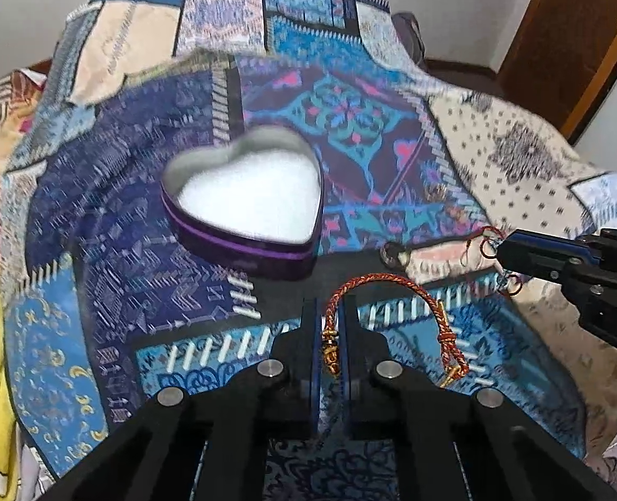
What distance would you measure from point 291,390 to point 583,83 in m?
1.994

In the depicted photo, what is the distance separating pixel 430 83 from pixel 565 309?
0.489 meters

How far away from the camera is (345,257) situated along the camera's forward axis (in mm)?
203

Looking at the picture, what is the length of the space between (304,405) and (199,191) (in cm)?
14.8

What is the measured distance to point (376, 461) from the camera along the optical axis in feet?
0.429

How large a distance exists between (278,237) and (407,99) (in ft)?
0.799

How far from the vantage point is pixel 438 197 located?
0.263 metres

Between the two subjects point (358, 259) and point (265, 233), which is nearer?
point (265, 233)

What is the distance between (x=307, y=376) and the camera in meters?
0.081

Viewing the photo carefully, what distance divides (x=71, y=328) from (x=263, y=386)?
0.175 meters

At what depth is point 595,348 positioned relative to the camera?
171 millimetres

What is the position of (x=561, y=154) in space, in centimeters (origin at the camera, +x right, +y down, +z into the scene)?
(32.8, -11.9, 31.3)

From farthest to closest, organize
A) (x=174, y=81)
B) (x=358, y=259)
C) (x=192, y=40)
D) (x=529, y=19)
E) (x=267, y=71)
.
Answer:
(x=529, y=19) → (x=192, y=40) → (x=267, y=71) → (x=174, y=81) → (x=358, y=259)

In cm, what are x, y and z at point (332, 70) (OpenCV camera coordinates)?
(2.3, -19.5, 31.3)

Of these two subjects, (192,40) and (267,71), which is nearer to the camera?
(267,71)

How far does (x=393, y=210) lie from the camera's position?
0.785ft

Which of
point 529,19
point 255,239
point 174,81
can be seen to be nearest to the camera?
point 255,239

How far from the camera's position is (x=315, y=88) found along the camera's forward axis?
0.912 feet

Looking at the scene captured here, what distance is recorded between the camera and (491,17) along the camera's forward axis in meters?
1.400

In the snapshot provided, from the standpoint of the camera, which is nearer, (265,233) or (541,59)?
(265,233)

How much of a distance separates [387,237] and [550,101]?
195.7 centimetres

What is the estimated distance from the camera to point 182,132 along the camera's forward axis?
9.16 inches

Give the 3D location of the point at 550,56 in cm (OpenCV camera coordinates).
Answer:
(142.2, -112.5, 124.7)
